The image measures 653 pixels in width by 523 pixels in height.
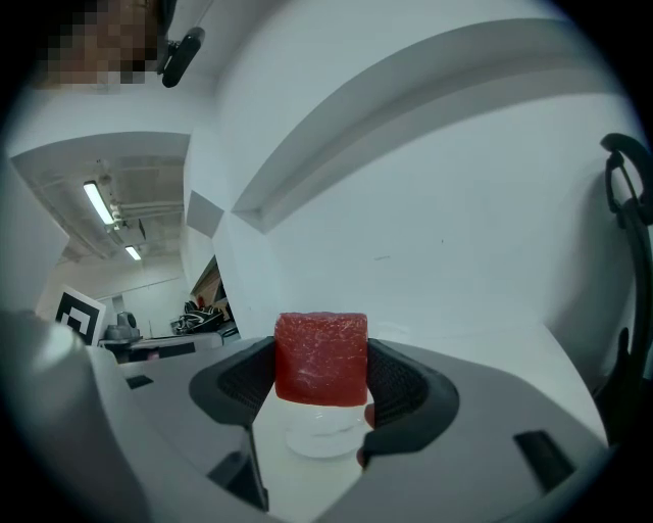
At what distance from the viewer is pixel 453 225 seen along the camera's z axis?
313 mm

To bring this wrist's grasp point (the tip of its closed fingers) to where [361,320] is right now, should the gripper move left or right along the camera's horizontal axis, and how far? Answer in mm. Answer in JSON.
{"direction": "right", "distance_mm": 29}

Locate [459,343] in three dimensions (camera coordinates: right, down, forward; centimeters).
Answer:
(39.3, 23.8, 33.5)

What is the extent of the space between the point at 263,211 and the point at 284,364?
817 millimetres

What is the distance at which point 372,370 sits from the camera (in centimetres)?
7.7

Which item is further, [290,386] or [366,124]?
[366,124]

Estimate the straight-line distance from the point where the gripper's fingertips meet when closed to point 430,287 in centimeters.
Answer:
39.9

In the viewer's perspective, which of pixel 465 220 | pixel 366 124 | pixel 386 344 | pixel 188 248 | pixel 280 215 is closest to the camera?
pixel 386 344

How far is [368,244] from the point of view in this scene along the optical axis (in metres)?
0.464

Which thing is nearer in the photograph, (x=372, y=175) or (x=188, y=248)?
(x=372, y=175)

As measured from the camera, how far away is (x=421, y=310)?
15.63 inches

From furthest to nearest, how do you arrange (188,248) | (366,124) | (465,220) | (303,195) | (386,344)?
(188,248) → (303,195) → (366,124) → (465,220) → (386,344)

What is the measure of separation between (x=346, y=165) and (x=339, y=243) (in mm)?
260

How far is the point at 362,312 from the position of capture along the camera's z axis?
521 mm

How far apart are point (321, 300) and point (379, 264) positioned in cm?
29.5

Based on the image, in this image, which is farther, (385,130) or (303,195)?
(303,195)

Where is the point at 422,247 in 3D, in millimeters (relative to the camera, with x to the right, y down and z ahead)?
(260, -39, 371)

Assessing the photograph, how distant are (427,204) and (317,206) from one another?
0.363m

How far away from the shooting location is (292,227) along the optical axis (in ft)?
2.153

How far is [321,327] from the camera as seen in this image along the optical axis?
9.0 centimetres

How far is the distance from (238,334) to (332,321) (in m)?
1.256

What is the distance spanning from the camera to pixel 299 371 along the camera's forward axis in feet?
0.272

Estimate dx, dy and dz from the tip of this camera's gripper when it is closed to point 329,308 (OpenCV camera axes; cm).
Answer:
(2.1, 13.8, 50.8)

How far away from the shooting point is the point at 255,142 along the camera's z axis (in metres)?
0.470

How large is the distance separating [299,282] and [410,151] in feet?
2.089

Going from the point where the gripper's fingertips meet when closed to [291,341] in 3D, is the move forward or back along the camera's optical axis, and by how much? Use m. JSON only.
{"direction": "back", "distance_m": 0.018}

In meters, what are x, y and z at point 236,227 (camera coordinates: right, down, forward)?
(-0.453, -0.178, 0.708)
